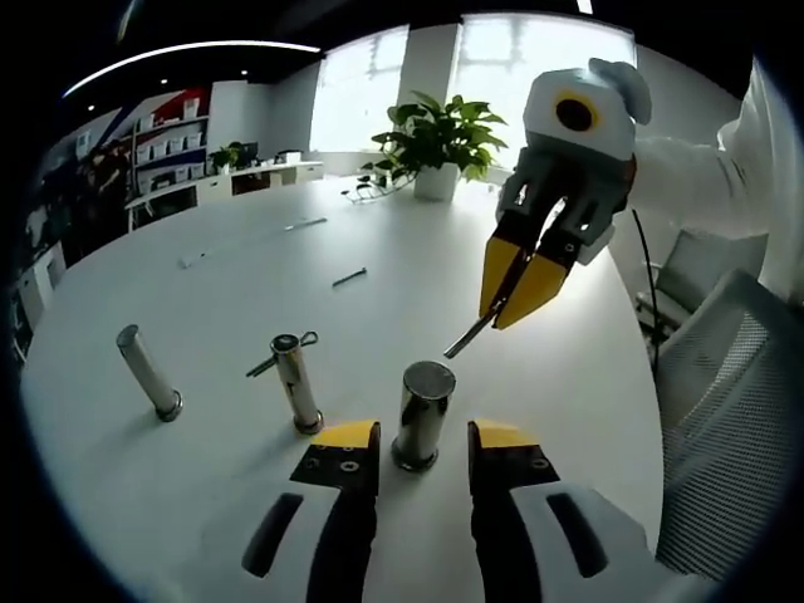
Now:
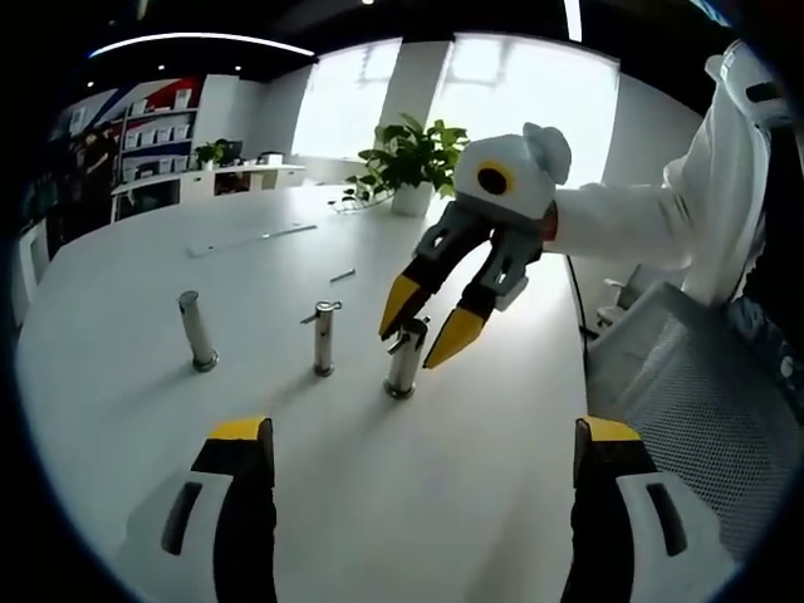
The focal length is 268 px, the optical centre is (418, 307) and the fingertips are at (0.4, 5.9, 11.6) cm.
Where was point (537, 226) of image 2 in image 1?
[620, 171]
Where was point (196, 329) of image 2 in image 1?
[147, 373]
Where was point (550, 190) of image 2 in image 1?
[632, 131]
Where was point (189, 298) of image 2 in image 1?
[127, 337]
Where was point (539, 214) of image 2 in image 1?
[627, 154]
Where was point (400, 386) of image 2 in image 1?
[416, 454]
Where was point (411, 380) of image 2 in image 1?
[433, 444]
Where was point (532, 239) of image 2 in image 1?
[615, 186]
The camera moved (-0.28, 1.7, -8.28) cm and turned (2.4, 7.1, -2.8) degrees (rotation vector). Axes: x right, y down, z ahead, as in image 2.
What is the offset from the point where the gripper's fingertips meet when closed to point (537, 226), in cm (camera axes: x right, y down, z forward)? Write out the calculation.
Same point in image 1: (620, 171)
Lens distortion: too large to triangulate
Depth by eye ≈ 18.8 cm
Right of the camera ≈ 9.2 cm
Down from the camera ≈ -6.3 cm
Offset = (right, down, depth) − fingertips = (9.2, -6.3, 18.8) − (0.4, 5.9, 11.6) = (8.8, -12.2, 7.2) cm
Between the fingers? no
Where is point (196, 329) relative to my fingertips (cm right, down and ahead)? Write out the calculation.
Same point in image 1: (147, 373)
Lens distortion: too large to triangulate
Depth by eye ≈ 15.0 cm
Right of the camera ≈ -16.8 cm
Down from the camera ≈ 1.7 cm
Offset = (right, down, depth) − fingertips = (-16.8, 1.7, 15.0) − (0.4, 5.9, 11.6) = (-17.2, -4.2, 3.4) cm
Between the fingers? no
